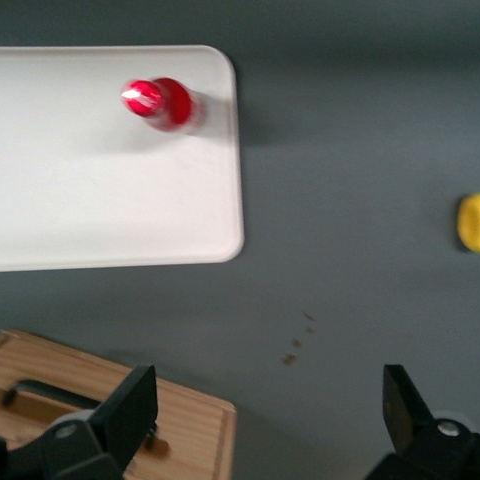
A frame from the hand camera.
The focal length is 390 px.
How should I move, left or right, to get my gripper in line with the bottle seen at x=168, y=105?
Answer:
Left.
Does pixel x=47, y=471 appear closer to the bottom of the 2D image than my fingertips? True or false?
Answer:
True.
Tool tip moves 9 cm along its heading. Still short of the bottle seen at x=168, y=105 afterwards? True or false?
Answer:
True.
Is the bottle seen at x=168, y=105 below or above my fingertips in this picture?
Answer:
Above.
